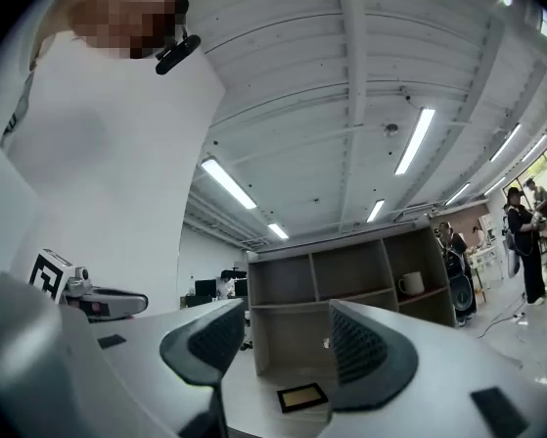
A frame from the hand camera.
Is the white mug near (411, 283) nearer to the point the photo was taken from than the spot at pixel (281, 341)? yes
